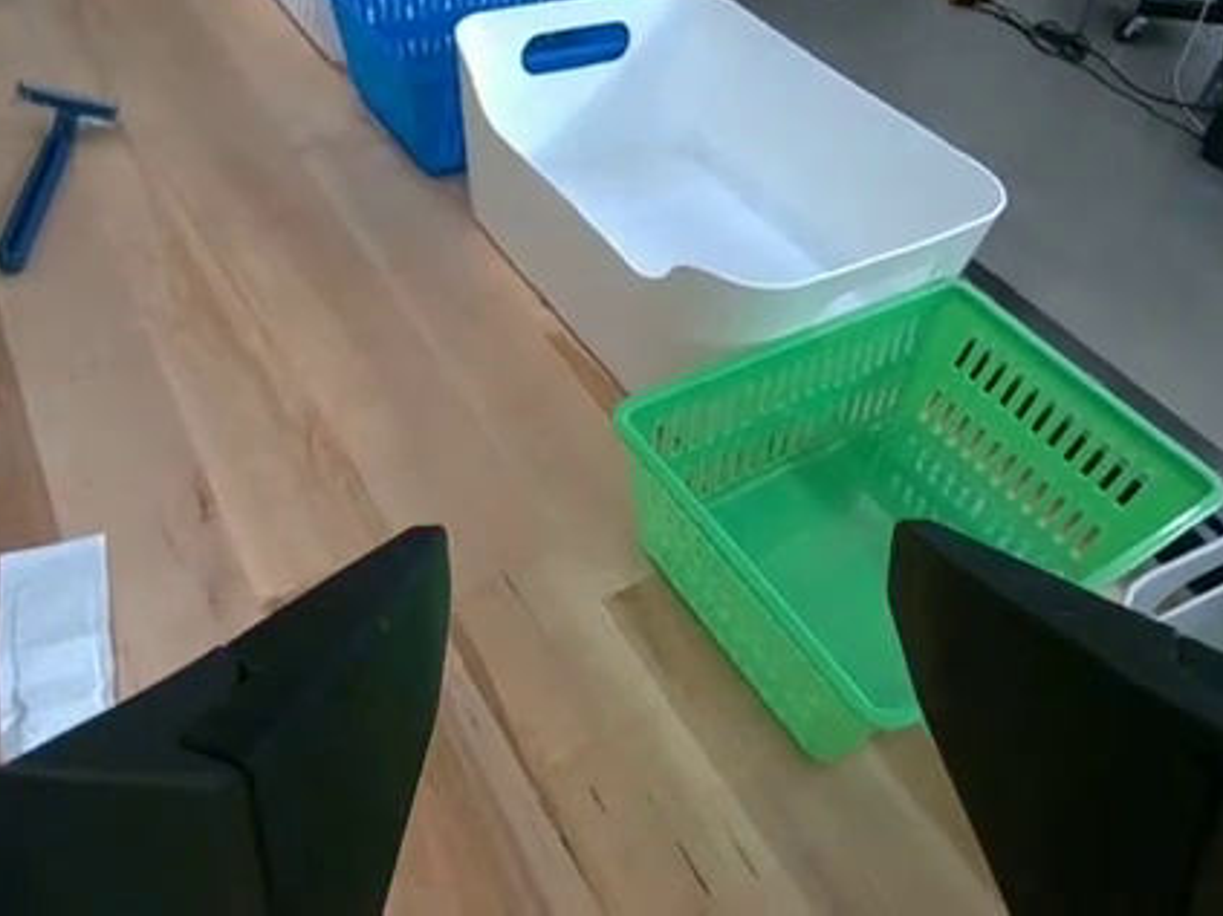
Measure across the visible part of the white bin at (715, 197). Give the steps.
Actual span ≈ 16.7 cm
Edge pixels: (483, 228), (864, 90)
Apparent span = √((864 - 483)² + (228 - 90)²) = 405 px
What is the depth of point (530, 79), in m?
0.416
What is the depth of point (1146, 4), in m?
2.963
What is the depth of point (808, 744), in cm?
25.7
